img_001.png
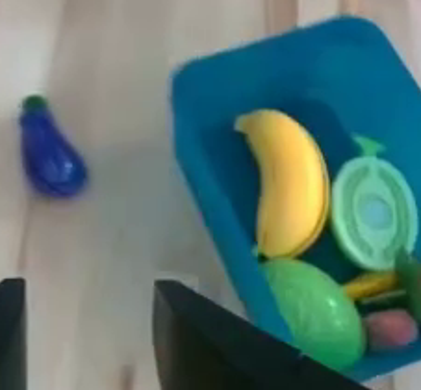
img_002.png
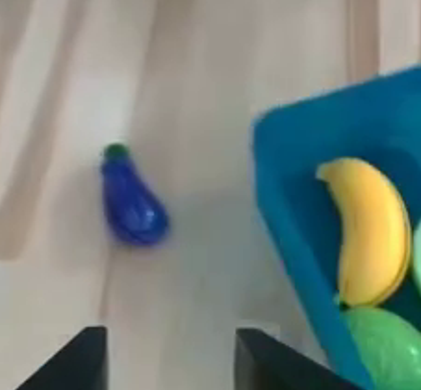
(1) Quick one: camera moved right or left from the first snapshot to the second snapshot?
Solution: Left
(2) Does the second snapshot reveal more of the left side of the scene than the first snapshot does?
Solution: Yes
